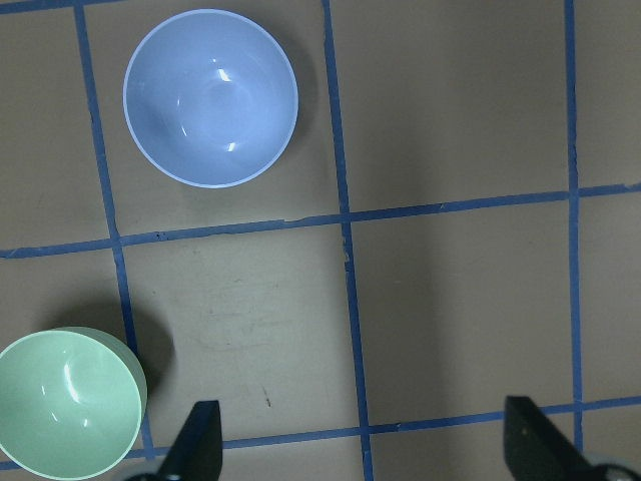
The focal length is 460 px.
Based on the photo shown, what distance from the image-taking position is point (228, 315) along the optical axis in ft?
1.630

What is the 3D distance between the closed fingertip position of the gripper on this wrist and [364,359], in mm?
354

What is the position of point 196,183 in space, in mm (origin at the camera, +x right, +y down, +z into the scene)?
(-115, -53, 423)

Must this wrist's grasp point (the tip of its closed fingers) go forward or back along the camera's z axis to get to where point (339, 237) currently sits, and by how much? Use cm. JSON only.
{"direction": "forward", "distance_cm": 32.7}

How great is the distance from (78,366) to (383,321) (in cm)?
32.9

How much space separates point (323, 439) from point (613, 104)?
1.540 feet

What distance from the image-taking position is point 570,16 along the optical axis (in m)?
0.462

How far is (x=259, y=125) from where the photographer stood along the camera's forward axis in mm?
464

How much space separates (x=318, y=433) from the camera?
51.7cm

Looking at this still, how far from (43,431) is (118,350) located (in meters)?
0.121

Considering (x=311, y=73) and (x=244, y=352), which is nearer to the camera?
(x=311, y=73)

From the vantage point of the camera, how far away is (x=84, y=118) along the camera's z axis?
466 millimetres

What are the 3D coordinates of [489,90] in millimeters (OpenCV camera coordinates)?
(168, -154, 470)

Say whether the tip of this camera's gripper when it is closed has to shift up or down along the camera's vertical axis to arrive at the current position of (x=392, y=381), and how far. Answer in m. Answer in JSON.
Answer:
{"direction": "down", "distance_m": 0.095}

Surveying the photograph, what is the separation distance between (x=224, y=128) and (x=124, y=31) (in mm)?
134

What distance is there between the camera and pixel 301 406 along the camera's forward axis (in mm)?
512

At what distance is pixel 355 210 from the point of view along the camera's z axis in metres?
0.484

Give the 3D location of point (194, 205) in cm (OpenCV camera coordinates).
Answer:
(-13.3, -3.8, 48.0)

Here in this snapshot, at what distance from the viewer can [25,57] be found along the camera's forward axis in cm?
45.7

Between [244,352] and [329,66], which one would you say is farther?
[244,352]

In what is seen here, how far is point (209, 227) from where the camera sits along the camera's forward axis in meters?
0.484

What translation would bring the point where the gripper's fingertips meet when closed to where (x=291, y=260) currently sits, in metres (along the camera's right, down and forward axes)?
(-0.045, -0.039, 0.330)

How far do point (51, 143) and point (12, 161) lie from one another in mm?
45

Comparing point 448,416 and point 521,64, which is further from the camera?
point 448,416

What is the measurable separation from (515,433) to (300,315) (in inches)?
14.63
